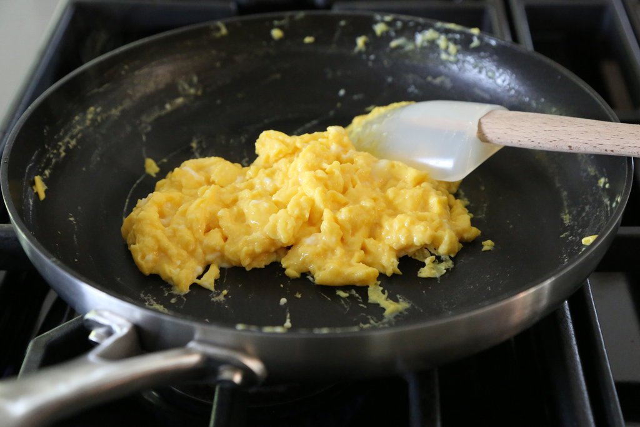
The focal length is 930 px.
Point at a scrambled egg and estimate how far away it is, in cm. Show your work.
Position in the image: (295, 216)
Edge pixels: (124, 223), (464, 208)
Size in pixels = √((464 - 124)² + (223 - 208)²) = 340 px
Actual size ≈ 15.5 cm
Depth = focal length × actual size / size in pixels = 930 × 15.5 / 340 = 42.4 cm
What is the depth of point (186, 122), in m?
0.495
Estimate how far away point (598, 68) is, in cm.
53.9
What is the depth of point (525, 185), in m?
0.456
